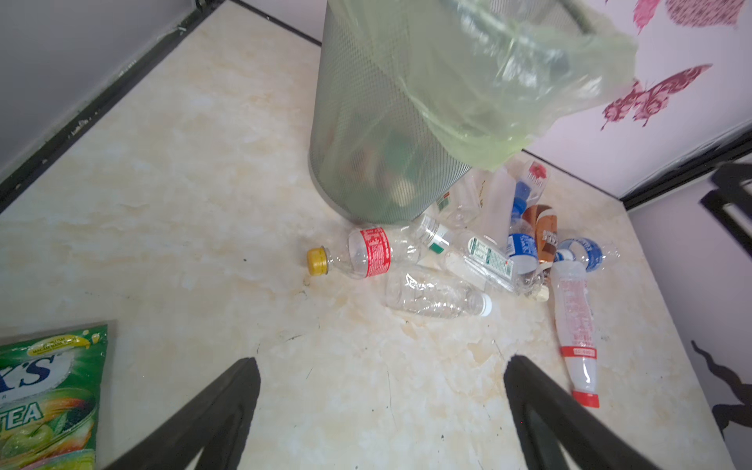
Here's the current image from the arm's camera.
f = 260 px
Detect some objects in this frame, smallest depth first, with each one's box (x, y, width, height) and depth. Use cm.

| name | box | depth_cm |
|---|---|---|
| green plastic bag | [329, 0, 308, 170] | 15.3 |
| mesh trash can | [309, 6, 161, 218] | 27.6 |
| clear plastic bottle | [307, 226, 116, 52] | 31.6 |
| clear plastic bottle | [411, 214, 105, 78] | 37.6 |
| clear plastic bottle | [385, 265, 107, 53] | 38.7 |
| clear plastic bottle | [436, 174, 45, 54] | 41.7 |
| white bottle with red cap | [550, 253, 50, 155] | 41.9 |
| clear plastic bottle | [506, 197, 33, 81] | 43.3 |
| clear plastic bottle | [557, 237, 63, 35] | 48.6 |

